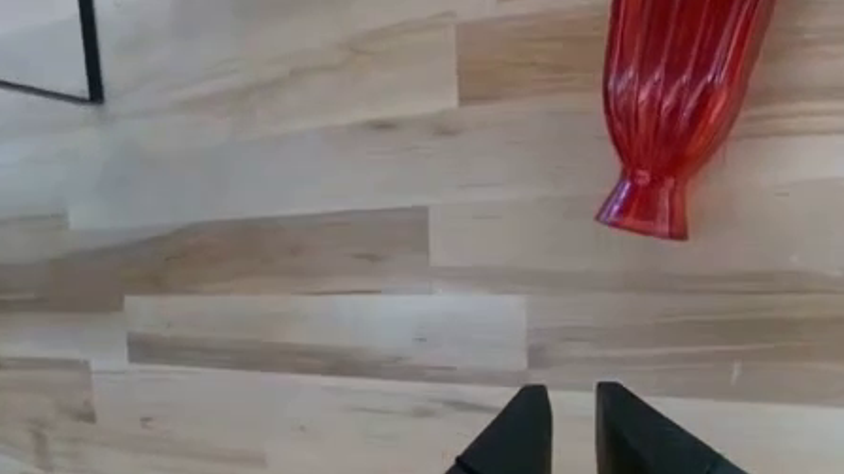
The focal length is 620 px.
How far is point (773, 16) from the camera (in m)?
0.23
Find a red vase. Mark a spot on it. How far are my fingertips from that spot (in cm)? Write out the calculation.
Where the fingertips would meet: at (574, 410), depth ≈ 10.9 cm
Red vase: at (688, 8), depth ≈ 20.1 cm
Ahead = object depth − fingertip depth = 20.1 − 10.9 = 9.2 cm
Right of the fingertips ≈ 4.7 cm
Down from the fingertips ≈ -11.6 cm
Straight-line distance = √(ahead² + right² + down²) = √(9.2² + 4.7² + (-11.6)²) = 15.5 cm
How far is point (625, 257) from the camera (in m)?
0.26
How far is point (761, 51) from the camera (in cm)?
23.4
